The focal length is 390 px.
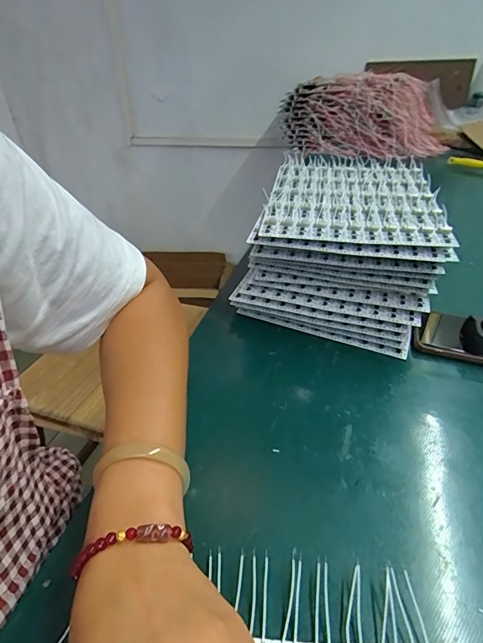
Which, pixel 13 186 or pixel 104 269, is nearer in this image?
pixel 13 186

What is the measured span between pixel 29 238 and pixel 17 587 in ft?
0.740

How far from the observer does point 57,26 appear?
1270mm

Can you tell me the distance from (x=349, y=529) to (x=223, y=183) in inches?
54.26

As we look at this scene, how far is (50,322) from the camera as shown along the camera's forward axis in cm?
28.6

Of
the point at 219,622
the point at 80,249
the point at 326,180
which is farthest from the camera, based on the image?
the point at 326,180

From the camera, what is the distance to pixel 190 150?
4.779 ft

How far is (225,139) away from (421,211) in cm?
108.0

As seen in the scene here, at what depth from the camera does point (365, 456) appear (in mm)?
322

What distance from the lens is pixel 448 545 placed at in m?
0.264

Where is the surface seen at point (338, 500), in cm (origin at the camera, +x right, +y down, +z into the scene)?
(7.1, 13.2, 29.2)

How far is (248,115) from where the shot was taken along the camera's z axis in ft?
4.034

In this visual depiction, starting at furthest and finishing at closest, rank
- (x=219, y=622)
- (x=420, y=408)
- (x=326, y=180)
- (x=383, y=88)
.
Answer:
(x=383, y=88) > (x=326, y=180) > (x=420, y=408) > (x=219, y=622)

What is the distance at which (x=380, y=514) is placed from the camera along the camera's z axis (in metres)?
0.283

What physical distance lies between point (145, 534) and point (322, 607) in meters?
0.117

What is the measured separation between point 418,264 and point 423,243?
0.021 metres

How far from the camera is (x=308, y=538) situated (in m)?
0.264

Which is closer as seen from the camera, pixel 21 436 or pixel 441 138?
pixel 21 436

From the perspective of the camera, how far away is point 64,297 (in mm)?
285

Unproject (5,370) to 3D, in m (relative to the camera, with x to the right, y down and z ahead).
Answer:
(-0.137, 0.029, 0.230)

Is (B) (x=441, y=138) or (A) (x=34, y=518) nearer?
(A) (x=34, y=518)

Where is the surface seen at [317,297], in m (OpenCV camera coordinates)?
(0.085, -0.027, 0.445)
